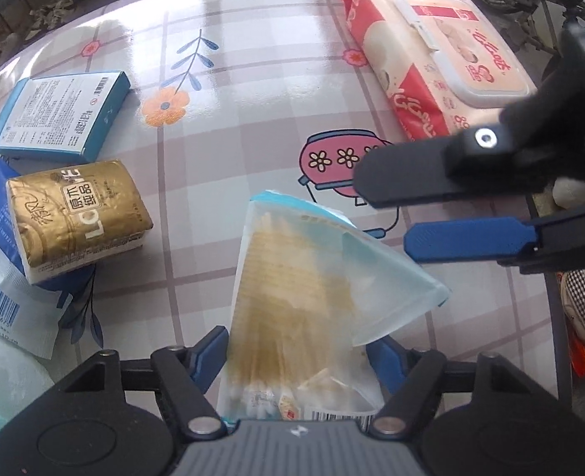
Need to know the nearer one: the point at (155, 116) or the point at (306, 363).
The point at (306, 363).
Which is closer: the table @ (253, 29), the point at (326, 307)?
The point at (326, 307).
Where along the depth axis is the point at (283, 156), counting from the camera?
18.9 centimetres.
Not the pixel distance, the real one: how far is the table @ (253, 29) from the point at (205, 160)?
12.9 centimetres.
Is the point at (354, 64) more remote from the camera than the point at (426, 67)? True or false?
True.
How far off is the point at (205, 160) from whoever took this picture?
18.6 centimetres.
